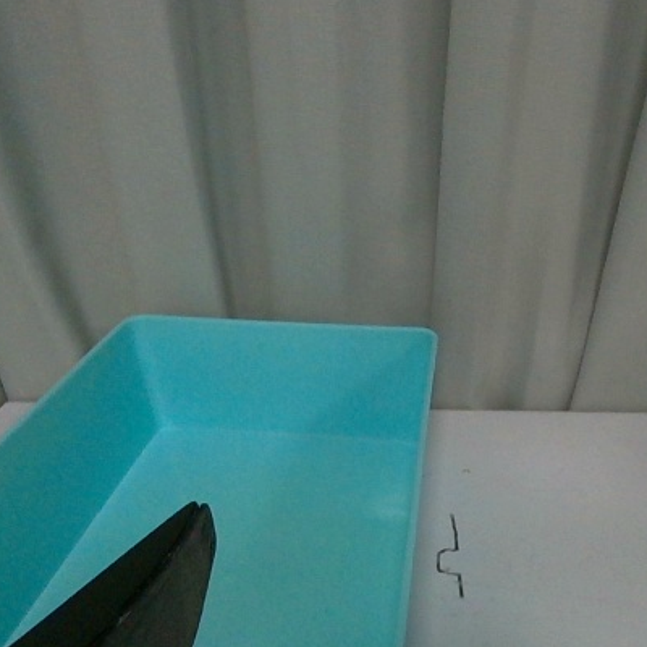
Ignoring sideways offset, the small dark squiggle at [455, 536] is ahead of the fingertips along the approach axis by 26 cm.
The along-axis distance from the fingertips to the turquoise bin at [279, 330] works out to 37 cm.
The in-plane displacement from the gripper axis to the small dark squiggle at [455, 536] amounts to 3 cm right and 26 cm down.
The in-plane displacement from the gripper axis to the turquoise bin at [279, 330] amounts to 11 cm left and 15 cm down.
